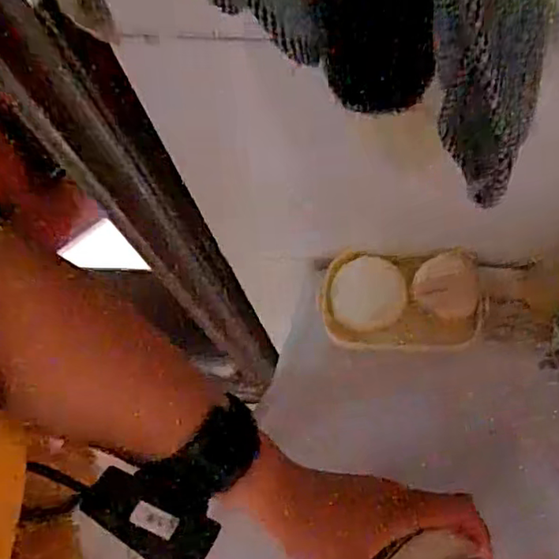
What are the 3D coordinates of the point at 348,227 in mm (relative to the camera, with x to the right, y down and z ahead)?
(57, -40, 479)

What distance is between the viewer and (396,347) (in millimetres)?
477

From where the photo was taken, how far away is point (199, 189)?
45.2 cm

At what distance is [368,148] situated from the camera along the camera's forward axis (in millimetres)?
395

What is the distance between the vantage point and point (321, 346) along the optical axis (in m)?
0.487

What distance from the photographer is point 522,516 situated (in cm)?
44.7

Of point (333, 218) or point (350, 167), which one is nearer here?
point (350, 167)

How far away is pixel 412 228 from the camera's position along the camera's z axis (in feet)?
1.562

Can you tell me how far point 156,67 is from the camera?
33.6cm

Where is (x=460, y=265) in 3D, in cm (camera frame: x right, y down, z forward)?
(14.7, -1.1, 47.1)

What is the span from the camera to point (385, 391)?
482 mm

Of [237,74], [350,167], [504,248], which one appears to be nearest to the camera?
[237,74]

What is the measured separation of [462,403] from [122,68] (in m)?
0.335

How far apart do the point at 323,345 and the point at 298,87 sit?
0.696ft

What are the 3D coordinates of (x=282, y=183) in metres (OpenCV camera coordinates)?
(0.005, -0.066, 0.438)

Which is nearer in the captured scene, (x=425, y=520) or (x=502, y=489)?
(x=425, y=520)

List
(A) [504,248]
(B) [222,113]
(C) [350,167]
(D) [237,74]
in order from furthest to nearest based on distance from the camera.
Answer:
(A) [504,248], (C) [350,167], (B) [222,113], (D) [237,74]

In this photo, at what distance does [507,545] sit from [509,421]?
0.104 m

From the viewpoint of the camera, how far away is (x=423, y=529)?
341 millimetres

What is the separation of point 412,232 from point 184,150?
18.5 cm

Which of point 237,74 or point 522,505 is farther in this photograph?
point 522,505

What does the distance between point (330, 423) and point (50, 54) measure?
0.317 metres

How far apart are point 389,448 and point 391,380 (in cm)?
5.9
